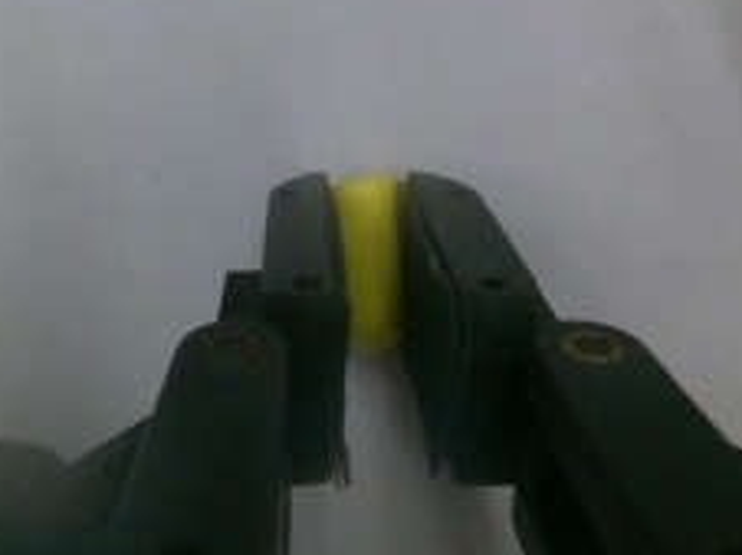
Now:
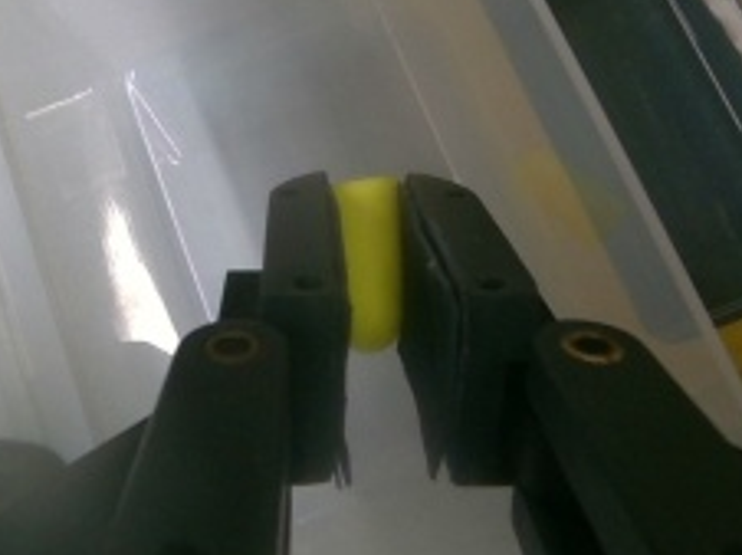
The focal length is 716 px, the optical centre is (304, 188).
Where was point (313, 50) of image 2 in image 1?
out of view
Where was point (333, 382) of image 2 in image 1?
on the gripper
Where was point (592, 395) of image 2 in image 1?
on the gripper
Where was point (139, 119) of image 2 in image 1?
out of view
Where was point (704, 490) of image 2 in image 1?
on the gripper
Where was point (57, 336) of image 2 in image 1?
out of view
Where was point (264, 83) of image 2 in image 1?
out of view
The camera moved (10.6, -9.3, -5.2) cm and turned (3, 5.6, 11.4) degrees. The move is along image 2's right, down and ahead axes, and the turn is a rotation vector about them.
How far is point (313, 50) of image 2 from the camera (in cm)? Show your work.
In image 1: out of view, so can't triangulate
Depth by eye ≈ 19.5 cm
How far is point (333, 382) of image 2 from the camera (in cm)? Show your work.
In image 1: it moves with the camera, so can't triangulate
Depth by eye ≈ 7.8 cm
